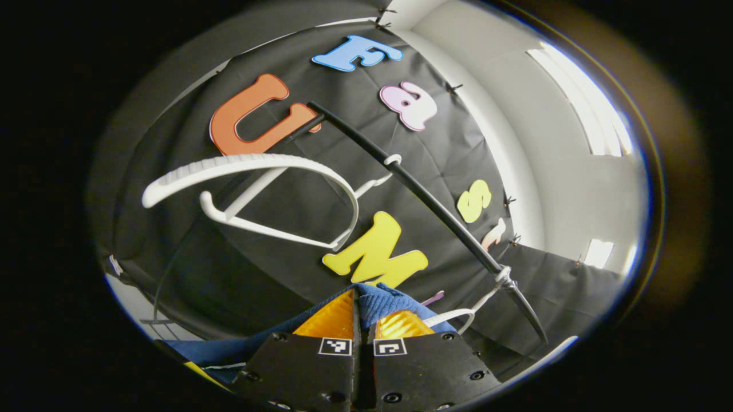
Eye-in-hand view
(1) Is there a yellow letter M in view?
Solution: Yes, a yellow M is on the black backdrop.
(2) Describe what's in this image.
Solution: A fisheye view from a gripper with orange-yellow fingertips shows a white plastic hanger on a thin dark bar, blue fabric at the jaws, and colorful letters on a black sheet behind.
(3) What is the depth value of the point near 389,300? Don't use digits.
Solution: Eleven centimetres.
